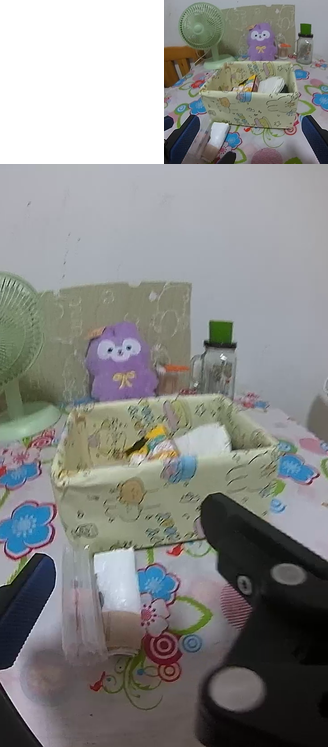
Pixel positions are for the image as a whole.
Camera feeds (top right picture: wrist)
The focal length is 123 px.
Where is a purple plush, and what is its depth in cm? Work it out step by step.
Pixel: (261, 42)
Endpoints: (247, 42), (274, 42)
Size in the image = 274 - 247 = 27 px
Actual size ≈ 13.1 cm
Distance from the camera = focal length * actual size / size in the image = 123 * 13.1 / 27 = 59.7 cm
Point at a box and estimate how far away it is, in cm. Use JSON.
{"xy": [251, 103], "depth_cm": 22.2}
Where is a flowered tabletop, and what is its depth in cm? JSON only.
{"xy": [271, 159], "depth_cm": 19.1}
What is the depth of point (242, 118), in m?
0.249
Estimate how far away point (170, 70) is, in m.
0.834
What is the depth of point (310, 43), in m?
0.481
